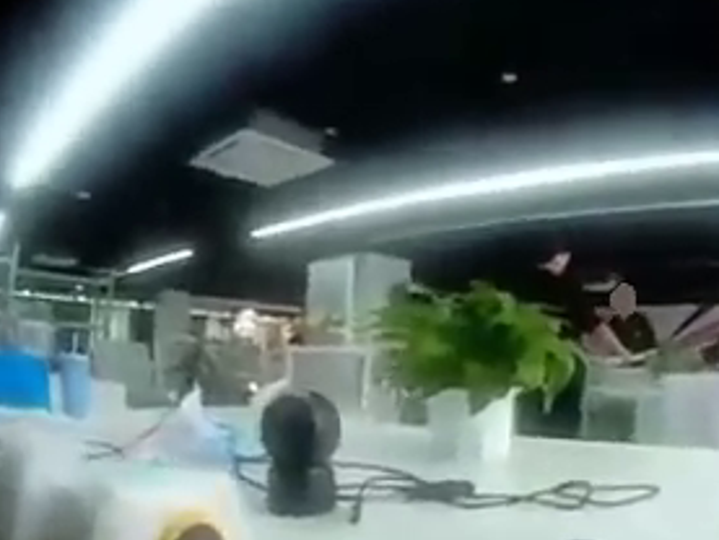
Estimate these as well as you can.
(1) Depth estimate for pixel (330, 125), please.
Solution: It's 3.89 m away.
(2) From where this photo was taken, how far away is pixel (120, 310)?
Solution: Pixel (120, 310) sits about 5.46 m away.
(3) What depth would a depth sensor at the camera report for pixel (271, 89)?
Solution: 3.47 m from the camera.
(4) Next: pixel (227, 489) or pixel (380, 3), which is closer to the camera?
Solution: Pixel (227, 489) is closest.
(5) please estimate depth for pixel (190, 24)
Solution: Roughly 2.79 m.
(6) Could you estimate how far pixel (190, 6) is from the camera?
Solution: 2.64 m.
